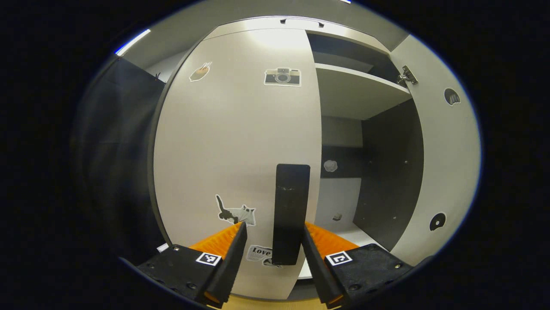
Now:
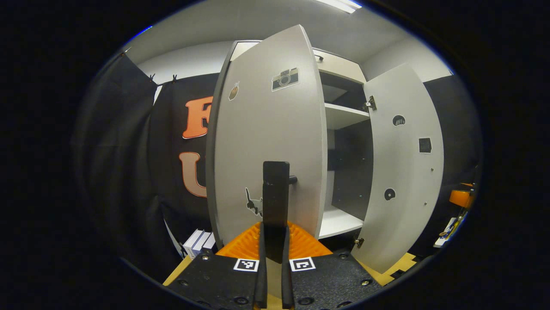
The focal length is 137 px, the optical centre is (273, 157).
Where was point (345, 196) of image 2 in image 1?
[373, 215]
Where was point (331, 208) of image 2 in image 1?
[352, 228]
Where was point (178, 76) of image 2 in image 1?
hidden
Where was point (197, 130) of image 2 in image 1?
hidden
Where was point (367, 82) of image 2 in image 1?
[392, 52]
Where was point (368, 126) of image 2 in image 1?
[412, 109]
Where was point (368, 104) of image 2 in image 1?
[403, 77]
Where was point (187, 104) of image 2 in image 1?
hidden
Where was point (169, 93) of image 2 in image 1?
hidden
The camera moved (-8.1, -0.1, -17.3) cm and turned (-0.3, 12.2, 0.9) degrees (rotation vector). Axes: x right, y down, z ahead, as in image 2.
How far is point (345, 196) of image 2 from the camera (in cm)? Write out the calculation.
In image 1: (373, 215)
Lens distortion: too large to triangulate
Depth by eye ~ 55.5 cm
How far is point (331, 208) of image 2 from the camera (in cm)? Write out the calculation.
In image 1: (352, 228)
Lens distortion: too large to triangulate
Depth by eye ~ 60.7 cm
